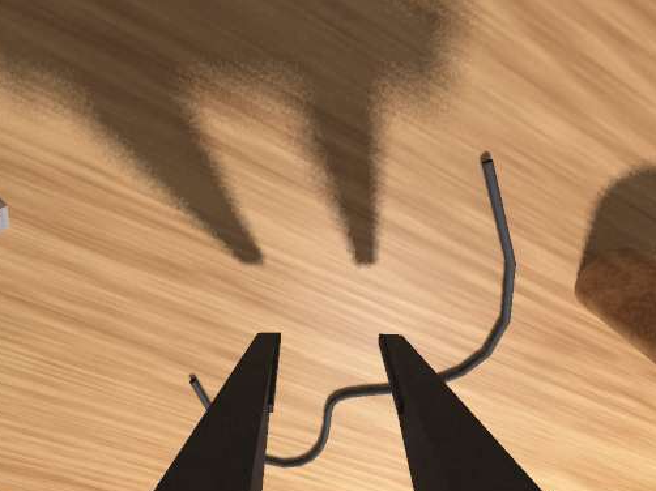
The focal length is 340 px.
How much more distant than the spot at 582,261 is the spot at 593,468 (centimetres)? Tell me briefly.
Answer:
Roughly 6.7 centimetres farther from the camera.
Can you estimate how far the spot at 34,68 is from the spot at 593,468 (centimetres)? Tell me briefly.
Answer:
Somewhere around 34.9 centimetres.
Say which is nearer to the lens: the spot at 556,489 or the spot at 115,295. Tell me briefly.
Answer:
the spot at 115,295
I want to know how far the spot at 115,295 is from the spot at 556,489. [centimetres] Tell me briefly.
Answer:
About 29.2 centimetres, straight-line.
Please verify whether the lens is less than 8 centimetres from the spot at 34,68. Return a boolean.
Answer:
false
